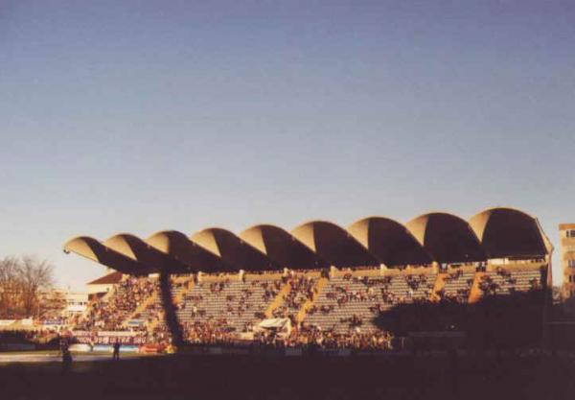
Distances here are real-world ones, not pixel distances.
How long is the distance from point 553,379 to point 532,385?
7.50 feet

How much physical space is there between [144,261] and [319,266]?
2058 cm

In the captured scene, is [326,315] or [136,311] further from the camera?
[136,311]

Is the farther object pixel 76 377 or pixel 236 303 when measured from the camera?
pixel 236 303

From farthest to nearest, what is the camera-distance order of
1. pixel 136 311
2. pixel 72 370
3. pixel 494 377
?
pixel 136 311 → pixel 72 370 → pixel 494 377

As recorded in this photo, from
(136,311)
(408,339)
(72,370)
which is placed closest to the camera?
(72,370)

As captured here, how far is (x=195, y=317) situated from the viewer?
6369 centimetres

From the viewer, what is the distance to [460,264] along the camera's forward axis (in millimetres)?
60938

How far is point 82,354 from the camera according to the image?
5181cm

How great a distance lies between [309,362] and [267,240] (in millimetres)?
28481

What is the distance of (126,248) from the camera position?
72.6 m

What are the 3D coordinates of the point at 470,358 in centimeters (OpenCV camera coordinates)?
(1053, 912, 3806)

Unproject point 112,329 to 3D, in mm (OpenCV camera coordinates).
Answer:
(-17055, 12616, 64375)

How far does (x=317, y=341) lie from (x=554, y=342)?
17.2 meters

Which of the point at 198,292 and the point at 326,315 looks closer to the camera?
the point at 326,315

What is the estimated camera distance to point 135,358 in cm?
4347

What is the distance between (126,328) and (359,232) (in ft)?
79.7

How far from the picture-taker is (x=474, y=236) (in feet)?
181

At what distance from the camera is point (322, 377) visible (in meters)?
28.0

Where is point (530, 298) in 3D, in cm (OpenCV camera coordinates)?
(1843, 749, 5009)

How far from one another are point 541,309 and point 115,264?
158ft

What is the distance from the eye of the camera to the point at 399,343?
48.2 m

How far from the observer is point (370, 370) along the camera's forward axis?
3064 centimetres
